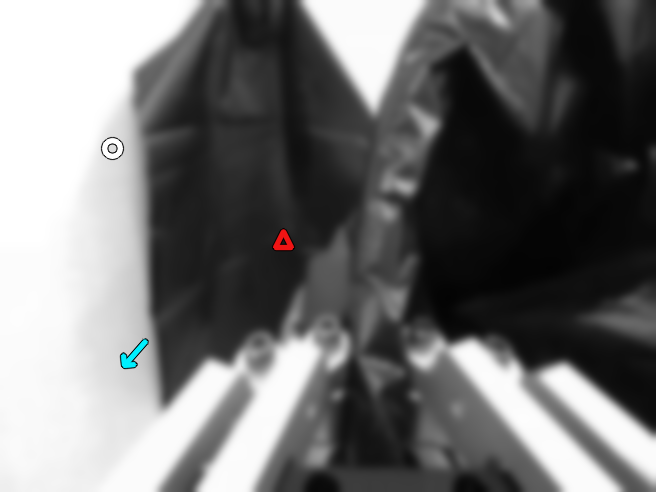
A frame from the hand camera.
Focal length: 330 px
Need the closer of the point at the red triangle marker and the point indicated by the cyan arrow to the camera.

The point indicated by the cyan arrow

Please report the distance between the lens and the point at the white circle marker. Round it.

31 cm

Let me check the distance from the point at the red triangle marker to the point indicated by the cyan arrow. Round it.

20 cm

